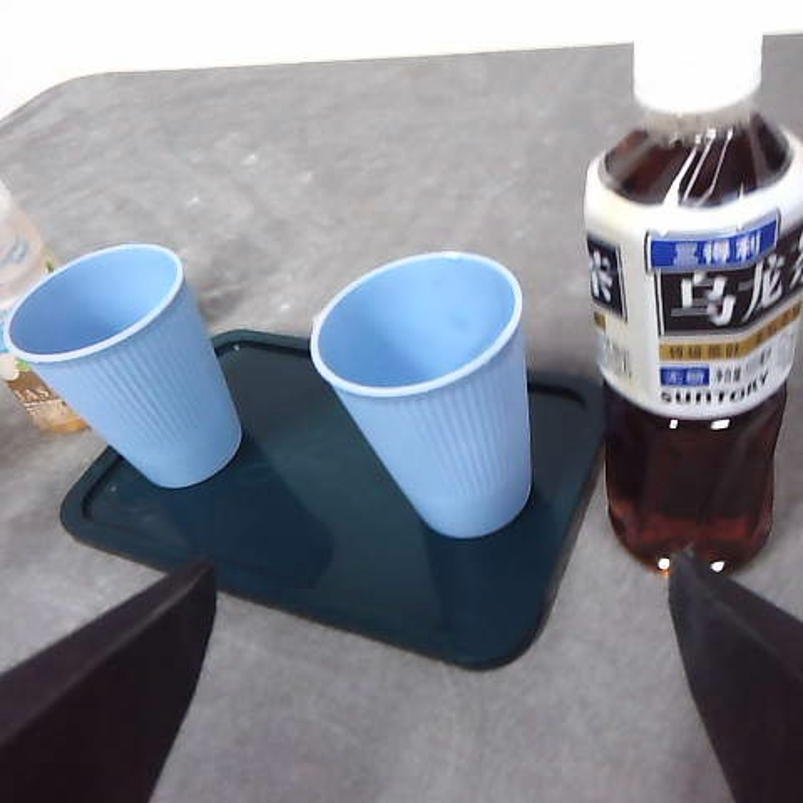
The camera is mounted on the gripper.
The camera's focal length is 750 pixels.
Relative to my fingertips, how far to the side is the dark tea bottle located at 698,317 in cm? Right by 7.1 centimeters
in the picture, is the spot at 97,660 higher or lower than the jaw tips Lower
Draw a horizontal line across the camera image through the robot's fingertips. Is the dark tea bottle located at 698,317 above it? Yes
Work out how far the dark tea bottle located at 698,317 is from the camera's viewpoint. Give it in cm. ~21.1 centimeters
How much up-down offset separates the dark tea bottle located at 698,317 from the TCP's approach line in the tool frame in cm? Up by 1.7 centimeters
